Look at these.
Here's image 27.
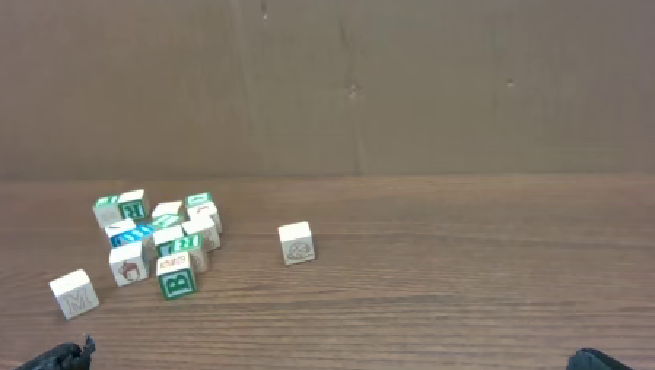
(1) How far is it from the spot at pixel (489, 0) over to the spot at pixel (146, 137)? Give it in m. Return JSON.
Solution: {"answer_m": 0.526}
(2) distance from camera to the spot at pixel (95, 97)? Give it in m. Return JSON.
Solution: {"answer_m": 0.741}
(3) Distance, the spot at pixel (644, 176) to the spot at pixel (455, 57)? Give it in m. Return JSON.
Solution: {"answer_m": 0.258}
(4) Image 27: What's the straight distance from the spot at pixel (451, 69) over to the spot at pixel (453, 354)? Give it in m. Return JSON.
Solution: {"answer_m": 0.352}
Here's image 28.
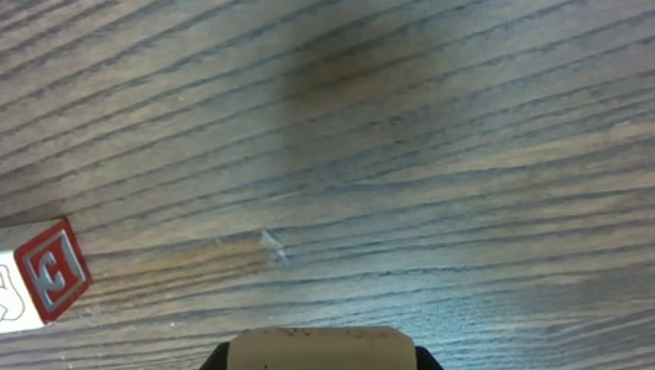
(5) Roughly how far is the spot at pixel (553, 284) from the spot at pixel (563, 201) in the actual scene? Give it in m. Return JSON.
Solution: {"answer_m": 0.033}
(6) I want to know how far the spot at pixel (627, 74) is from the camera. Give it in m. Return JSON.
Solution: {"answer_m": 0.147}
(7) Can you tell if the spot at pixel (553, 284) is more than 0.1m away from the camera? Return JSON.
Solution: {"answer": true}
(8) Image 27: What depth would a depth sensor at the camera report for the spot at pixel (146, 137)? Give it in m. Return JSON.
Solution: {"answer_m": 0.742}
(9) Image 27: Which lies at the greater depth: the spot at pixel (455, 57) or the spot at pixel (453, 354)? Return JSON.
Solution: {"answer": "spot at pixel (455, 57)"}
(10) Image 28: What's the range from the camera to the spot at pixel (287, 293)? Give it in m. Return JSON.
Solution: {"answer_m": 0.183}
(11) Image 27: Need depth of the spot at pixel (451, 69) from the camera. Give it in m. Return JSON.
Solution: {"answer_m": 0.565}
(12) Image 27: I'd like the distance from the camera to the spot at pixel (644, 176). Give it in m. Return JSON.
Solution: {"answer_m": 0.538}
